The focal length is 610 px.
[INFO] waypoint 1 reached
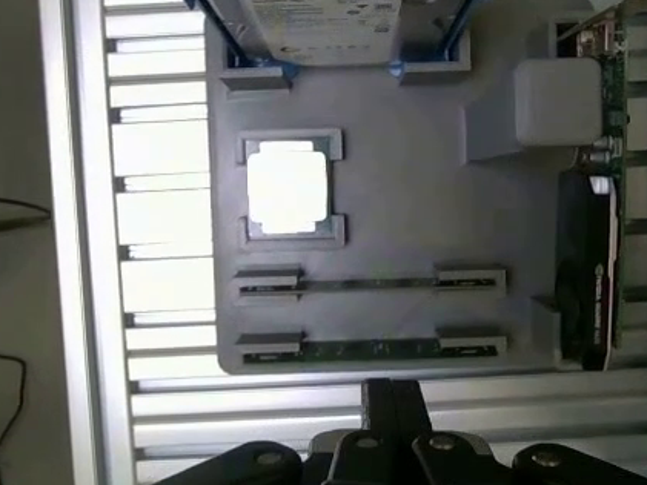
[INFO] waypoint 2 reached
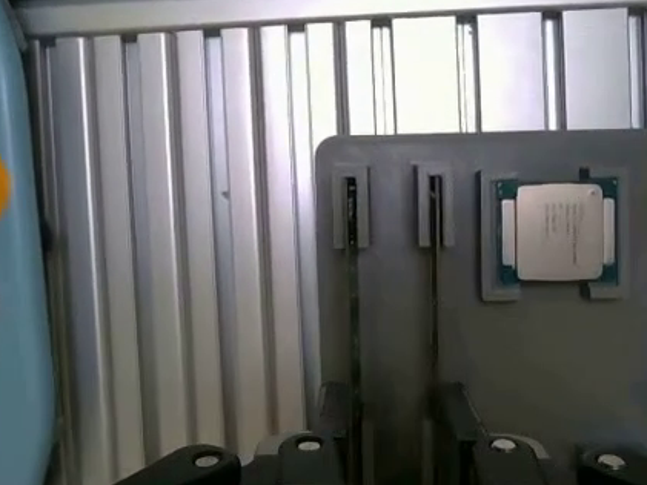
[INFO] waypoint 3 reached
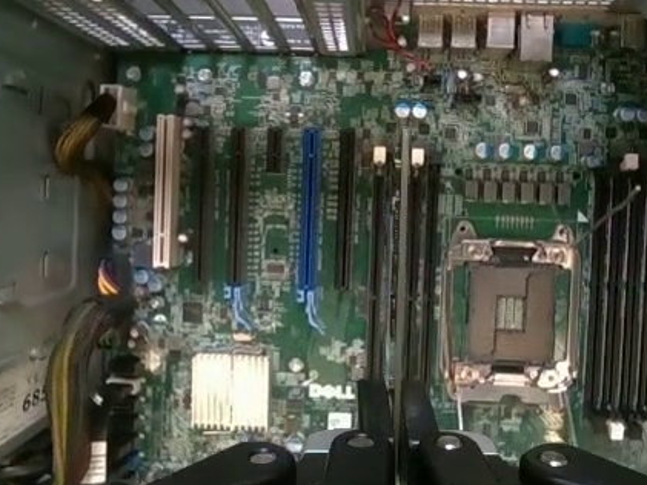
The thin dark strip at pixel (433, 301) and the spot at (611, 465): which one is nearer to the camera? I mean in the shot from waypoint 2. The spot at (611, 465)
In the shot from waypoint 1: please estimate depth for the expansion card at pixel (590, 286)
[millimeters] 267 mm
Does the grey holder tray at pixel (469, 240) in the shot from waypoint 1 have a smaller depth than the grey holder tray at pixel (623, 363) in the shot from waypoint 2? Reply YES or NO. NO
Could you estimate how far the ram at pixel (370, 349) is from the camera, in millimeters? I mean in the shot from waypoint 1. 333 mm
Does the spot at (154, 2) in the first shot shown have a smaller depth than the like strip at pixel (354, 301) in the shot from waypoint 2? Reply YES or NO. NO
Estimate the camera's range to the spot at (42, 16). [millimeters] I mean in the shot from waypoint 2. 287 mm
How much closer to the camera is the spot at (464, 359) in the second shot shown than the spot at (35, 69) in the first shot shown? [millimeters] 887 mm
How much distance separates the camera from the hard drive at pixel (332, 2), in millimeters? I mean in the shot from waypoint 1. 223 mm
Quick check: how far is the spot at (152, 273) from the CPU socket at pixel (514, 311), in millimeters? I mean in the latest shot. 207 mm
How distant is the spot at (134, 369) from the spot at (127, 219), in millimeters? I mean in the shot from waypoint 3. 87 mm
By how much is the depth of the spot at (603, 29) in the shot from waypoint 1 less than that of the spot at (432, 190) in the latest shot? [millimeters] 84 mm
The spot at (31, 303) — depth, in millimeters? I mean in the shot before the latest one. 260 mm
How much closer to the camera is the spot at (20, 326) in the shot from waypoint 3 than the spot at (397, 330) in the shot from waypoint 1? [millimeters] 58 mm
